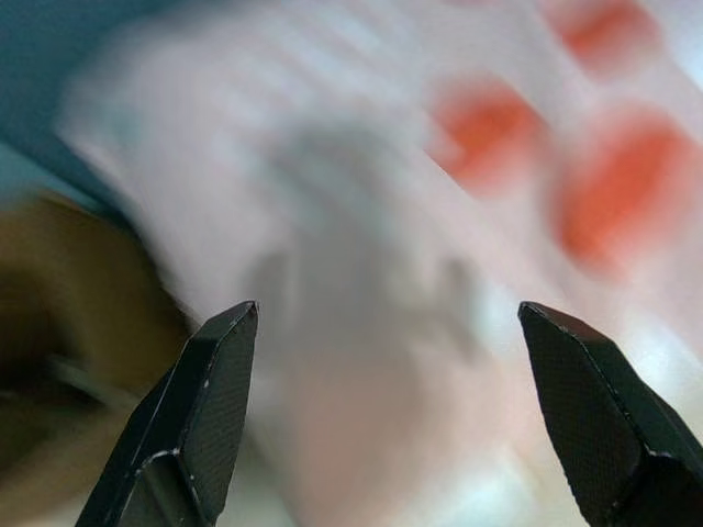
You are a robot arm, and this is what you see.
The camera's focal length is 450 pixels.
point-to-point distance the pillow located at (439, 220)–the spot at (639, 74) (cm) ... 11.3
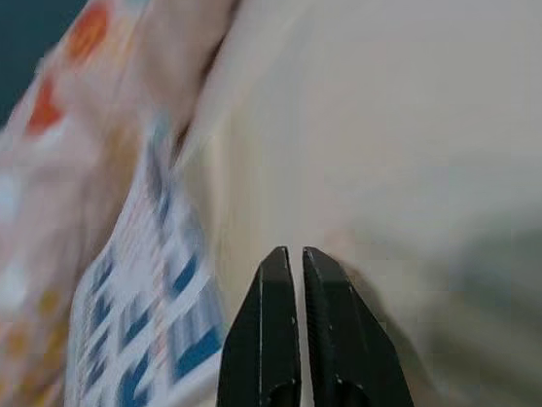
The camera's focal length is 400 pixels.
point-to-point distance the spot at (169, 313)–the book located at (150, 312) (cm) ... 2.0
